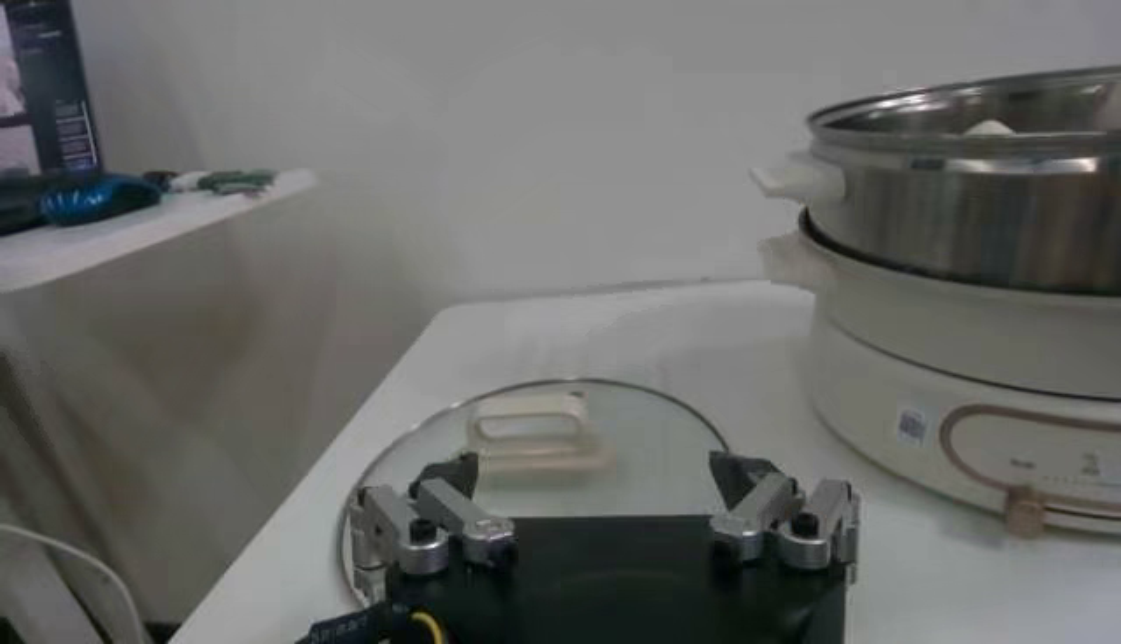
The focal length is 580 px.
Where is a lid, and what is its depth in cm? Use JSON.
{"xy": [592, 448], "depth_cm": 39.8}
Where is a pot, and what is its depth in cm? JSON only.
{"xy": [955, 179], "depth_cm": 27.4}
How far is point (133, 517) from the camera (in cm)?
107.5
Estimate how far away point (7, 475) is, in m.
0.972
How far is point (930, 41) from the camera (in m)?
0.590
